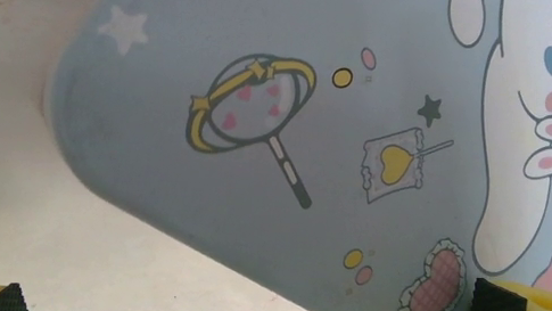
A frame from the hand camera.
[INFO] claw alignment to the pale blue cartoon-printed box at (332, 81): 2 cm to the right, 5 cm up.
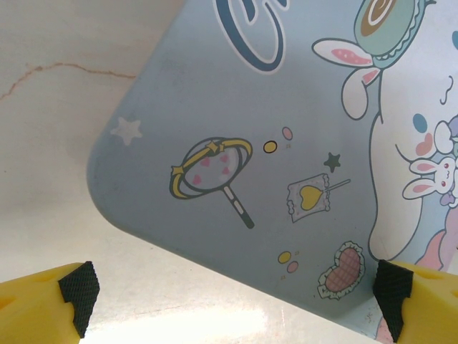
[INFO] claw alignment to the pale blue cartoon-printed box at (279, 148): 2 cm to the right, 4 cm up.
